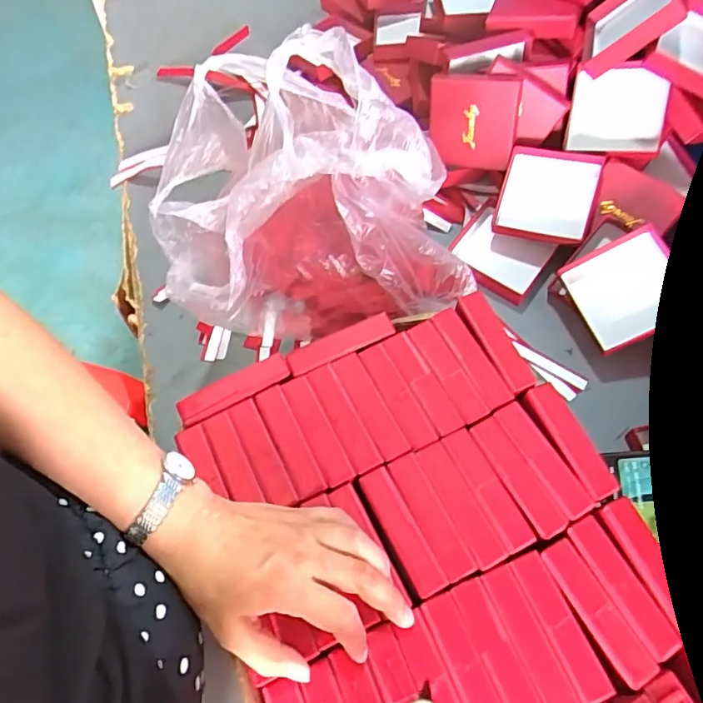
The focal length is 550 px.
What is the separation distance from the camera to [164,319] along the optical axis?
0.579m

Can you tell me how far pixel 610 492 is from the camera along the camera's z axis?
0.381 metres

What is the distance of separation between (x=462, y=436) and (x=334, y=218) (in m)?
0.212

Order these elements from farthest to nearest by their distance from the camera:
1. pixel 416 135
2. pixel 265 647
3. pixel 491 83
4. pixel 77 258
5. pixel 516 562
1. pixel 77 258
2. pixel 491 83
3. pixel 416 135
4. pixel 516 562
5. pixel 265 647

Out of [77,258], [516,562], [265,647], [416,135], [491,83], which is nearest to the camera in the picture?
[265,647]

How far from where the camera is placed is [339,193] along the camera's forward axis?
0.410 metres

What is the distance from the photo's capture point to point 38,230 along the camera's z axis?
1694 mm

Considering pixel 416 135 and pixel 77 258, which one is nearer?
pixel 416 135

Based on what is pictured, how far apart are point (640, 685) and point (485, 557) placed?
0.367 feet

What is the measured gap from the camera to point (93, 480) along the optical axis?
0.315 m

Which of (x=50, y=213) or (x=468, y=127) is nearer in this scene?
(x=468, y=127)

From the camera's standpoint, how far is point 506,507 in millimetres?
382

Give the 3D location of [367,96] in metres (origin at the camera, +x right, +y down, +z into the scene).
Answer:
(0.011, -0.168, 0.362)

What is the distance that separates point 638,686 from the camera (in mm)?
330

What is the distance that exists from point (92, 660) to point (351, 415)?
22.4 cm

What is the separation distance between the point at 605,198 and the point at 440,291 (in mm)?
205

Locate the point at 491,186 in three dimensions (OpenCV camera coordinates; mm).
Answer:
(158, -185, 616)

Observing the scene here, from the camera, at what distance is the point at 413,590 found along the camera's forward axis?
364 millimetres

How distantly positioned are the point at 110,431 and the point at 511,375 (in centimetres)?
28.6

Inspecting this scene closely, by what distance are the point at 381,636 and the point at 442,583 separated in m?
0.052

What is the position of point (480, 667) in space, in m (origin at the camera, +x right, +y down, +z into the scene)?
(0.080, 0.197, 0.342)

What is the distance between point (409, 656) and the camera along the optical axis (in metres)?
0.344

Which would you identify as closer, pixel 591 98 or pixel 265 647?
pixel 265 647
